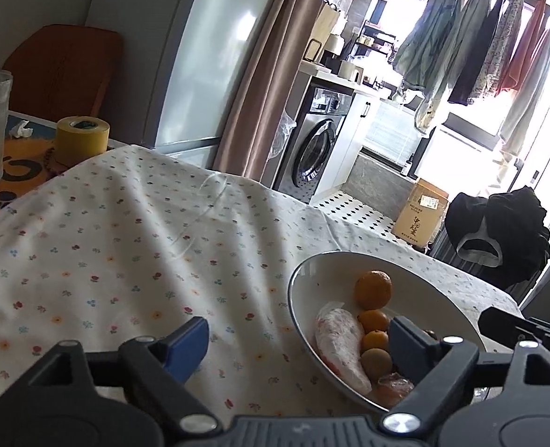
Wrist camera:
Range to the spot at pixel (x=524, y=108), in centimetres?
approximately 152 centimeters
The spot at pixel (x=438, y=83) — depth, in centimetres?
approximately 175 centimeters
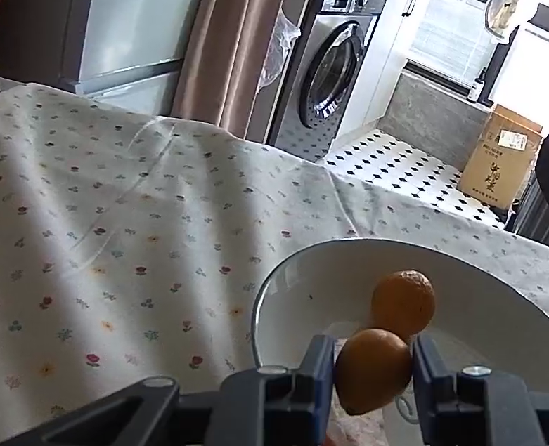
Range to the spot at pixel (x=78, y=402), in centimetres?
approximately 21 centimeters
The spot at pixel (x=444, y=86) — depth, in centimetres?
approximately 263 centimeters
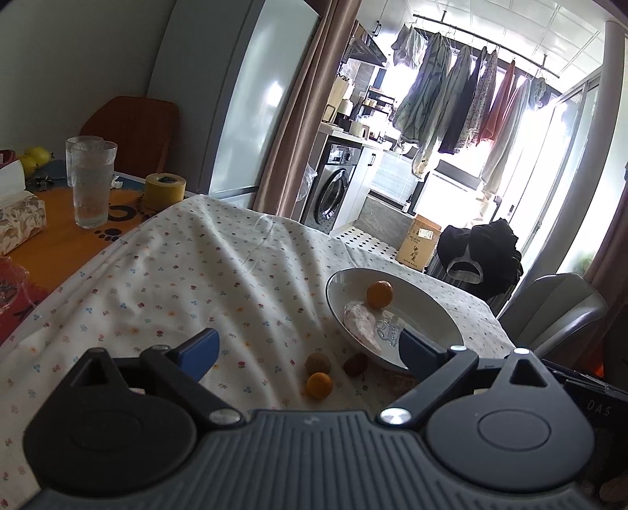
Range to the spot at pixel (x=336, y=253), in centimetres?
approximately 54 centimeters
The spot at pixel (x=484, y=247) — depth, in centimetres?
approximately 114 centimeters
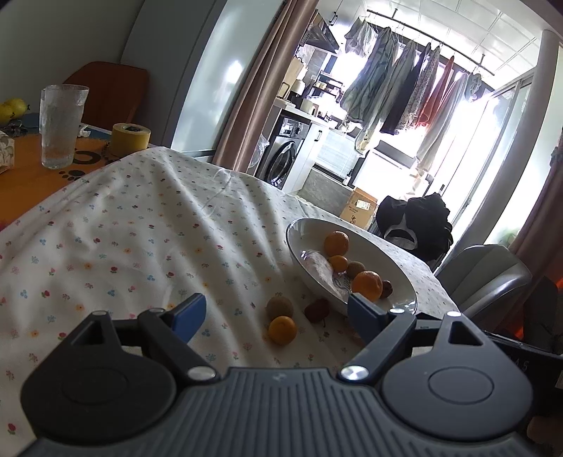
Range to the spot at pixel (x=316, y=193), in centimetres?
approximately 288 centimeters
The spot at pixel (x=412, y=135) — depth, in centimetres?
approximately 213 centimeters
